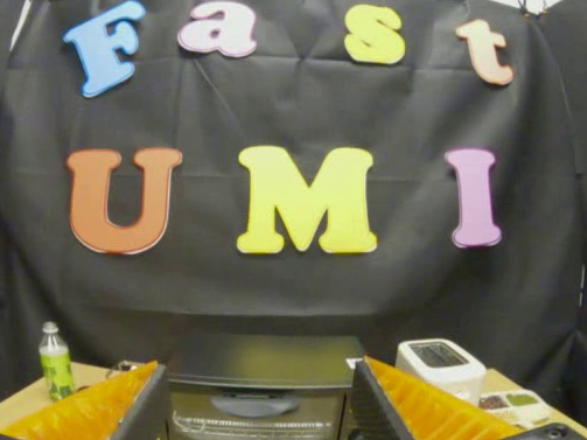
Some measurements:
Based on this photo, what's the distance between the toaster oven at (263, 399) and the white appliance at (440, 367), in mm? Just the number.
299

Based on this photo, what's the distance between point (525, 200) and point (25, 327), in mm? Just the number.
1445

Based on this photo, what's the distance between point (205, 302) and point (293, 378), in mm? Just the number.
413

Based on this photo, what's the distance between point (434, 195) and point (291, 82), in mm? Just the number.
503

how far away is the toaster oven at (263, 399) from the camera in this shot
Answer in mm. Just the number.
447

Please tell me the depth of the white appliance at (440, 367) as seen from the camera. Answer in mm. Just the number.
549

